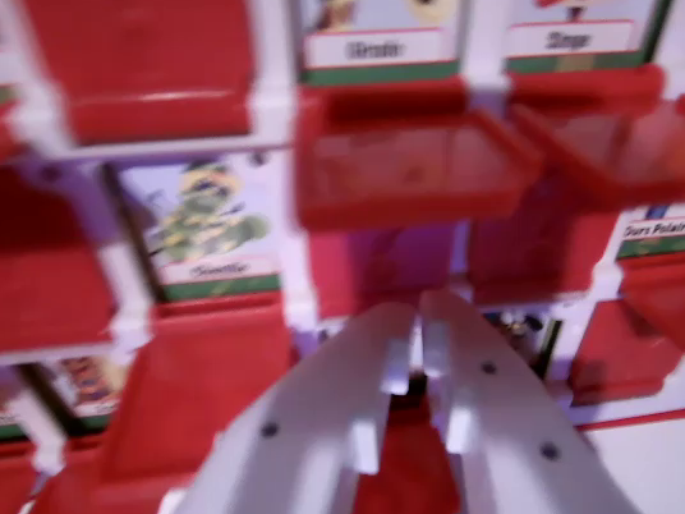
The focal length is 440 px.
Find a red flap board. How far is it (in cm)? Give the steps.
Location: (147, 50)
Opposite edges: (45, 56), (252, 56)
Size in the image = 252 − 45 = 207 px
True size ≈ 2.6 cm
Distance = focal length × true size ÷ size in the image = 440 × 2.6 ÷ 207 = 5.5 cm
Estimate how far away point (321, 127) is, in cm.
6.6
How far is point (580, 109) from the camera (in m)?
0.07
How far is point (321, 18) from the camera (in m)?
0.06
